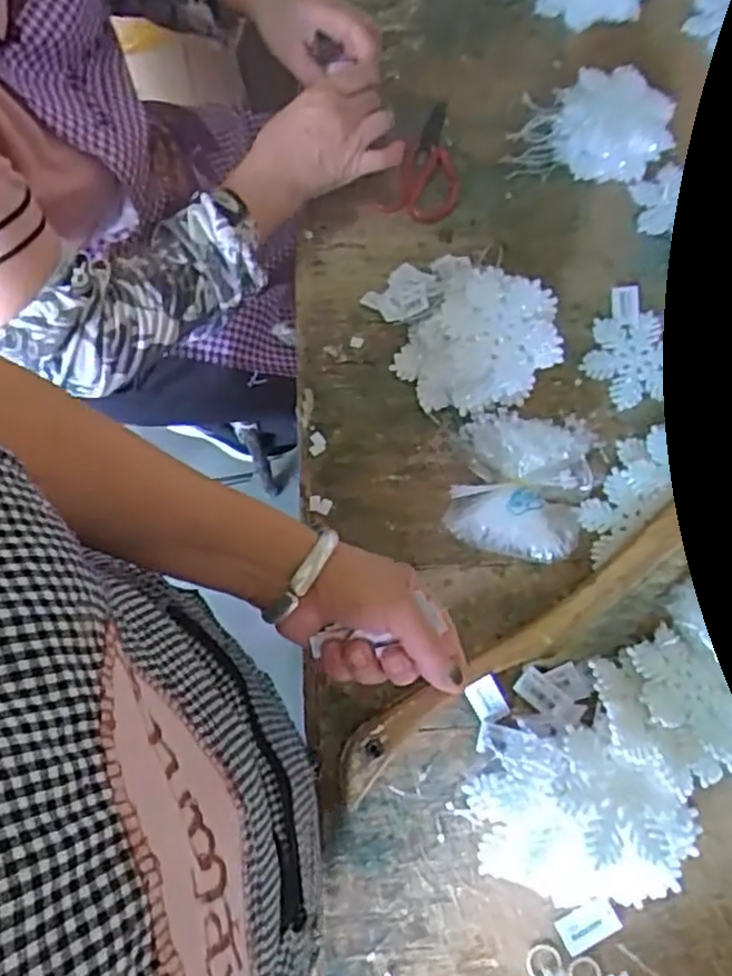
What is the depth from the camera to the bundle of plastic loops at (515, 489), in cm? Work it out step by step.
Opposite edges: (514, 411), (515, 559)
Physical size across the line of sight ≈ 11.2 cm
Apparent size = √((515 - 514)² + (559 - 411)²) = 148 px
Focal length ≈ 730 px
Distance from the camera = focal length · physical size / apparent size = 730 · 11.2 / 148 = 55.2 cm
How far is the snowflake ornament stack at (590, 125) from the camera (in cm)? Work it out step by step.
Opposite edges: (509, 135), (673, 135)
Physical size across the line of sight ≈ 14.5 cm
Apparent size = 673 - 509 = 164 px
Distance from the camera = focal length · physical size / apparent size = 730 · 14.5 / 164 = 64.5 cm
